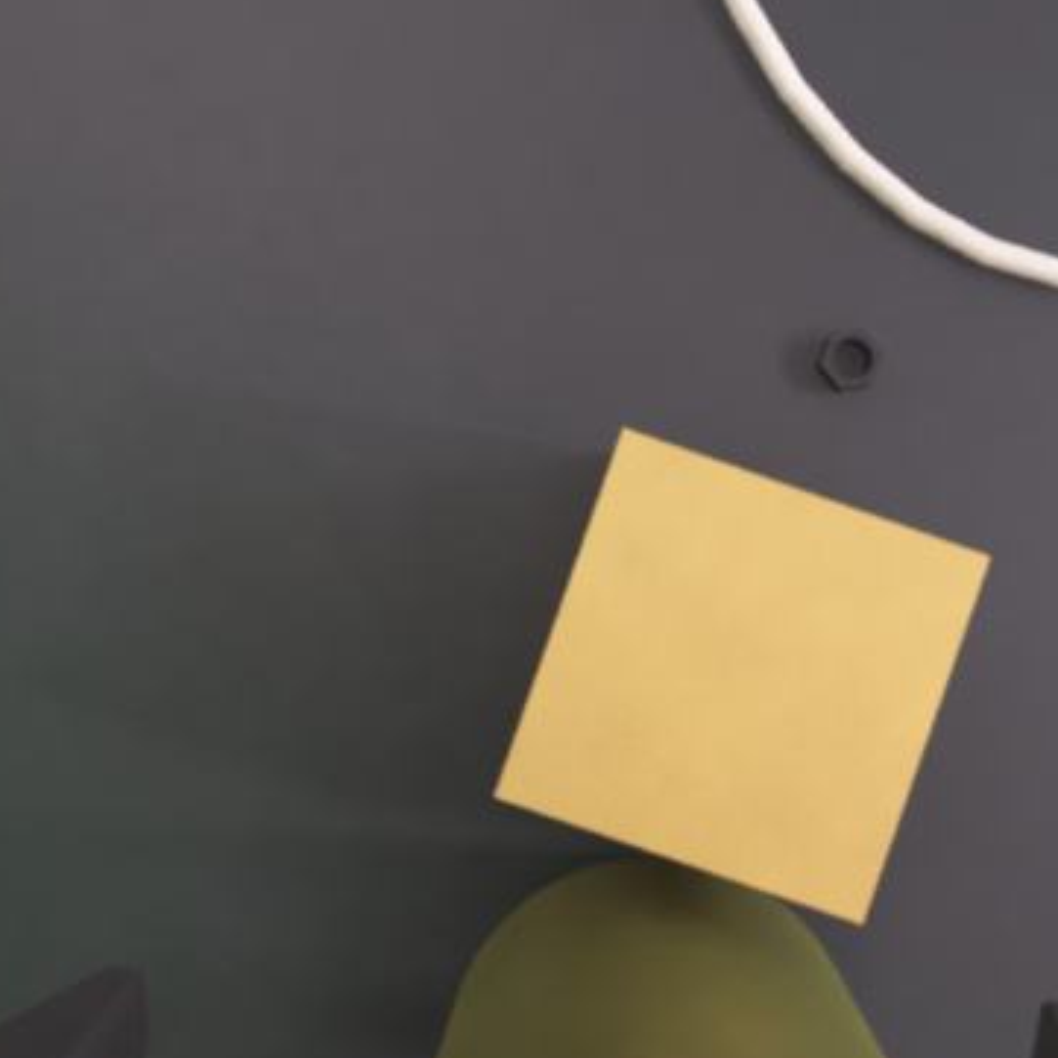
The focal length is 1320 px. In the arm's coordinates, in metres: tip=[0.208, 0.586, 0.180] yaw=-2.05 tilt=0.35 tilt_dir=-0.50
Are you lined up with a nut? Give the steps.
Nut: pixel (866, 347)
Where the gripper would land: (596, 778)
Error right in the picture: about 0.044 m
Error up in the picture: about 0.077 m
Picture right, in the arm's axes = (cos(yaw), sin(yaw)) = (cos(-2.05), sin(-2.05)) = (-0.461, -0.887)
Picture up, in the arm's axes = (-sin(yaw), cos(yaw)) = (0.887, -0.461)
Move = error right * picture right + error up * picture up = 0.044 * (-0.461, -0.887) + 0.077 * (0.887, -0.461) = (0.048, -0.075) m
Goal = tip + move = (0.208, 0.586) + (0.048, -0.075) = (0.256, 0.511) m
Length of the move = sqrt(0.048^2 + (-0.075)^2) = 0.089 m
Lined up (within 0.02 m)? 0.089 >= 0.02, so no
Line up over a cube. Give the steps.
Cube: pixel (742, 675)
Where the gripper would land: (596, 778)
Error right in the picture: about 0.019 m
Error up in the picture: about 0.024 m
Picture right, in the arm's axes = (cos(yaw), sin(yaw)) = (cos(-2.05), sin(-2.05)) = (-0.461, -0.887)
Picture up, in the arm's axes = (-sin(yaw), cos(yaw)) = (0.887, -0.461)
Move = error right * picture right + error up * picture up = 0.019 * (-0.461, -0.887) + 0.024 * (0.887, -0.461) = (0.013, -0.028) m
Goal = tip + move = (0.208, 0.586) + (0.013, -0.028) = (0.221, 0.558) m
Length of the move = sqrt(0.013^2 + (-0.028)^2) = 0.031 m
Lined up before moving (within 0.02 m)? 0.031 >= 0.02, so no
